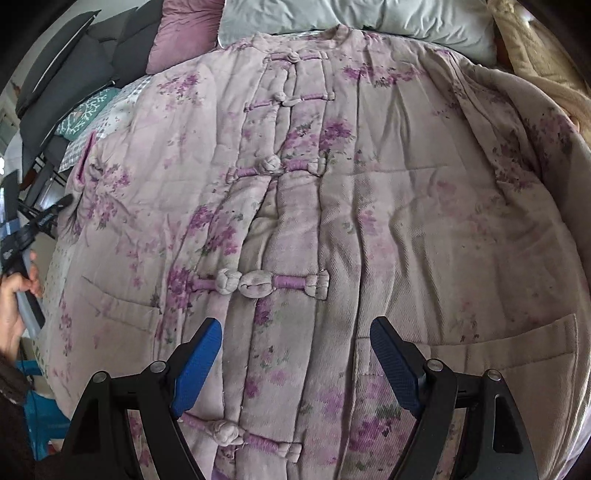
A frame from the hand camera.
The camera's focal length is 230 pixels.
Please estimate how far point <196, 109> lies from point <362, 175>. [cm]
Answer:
23.5
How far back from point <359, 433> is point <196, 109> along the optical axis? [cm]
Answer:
13.4
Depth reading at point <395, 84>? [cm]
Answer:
19.5
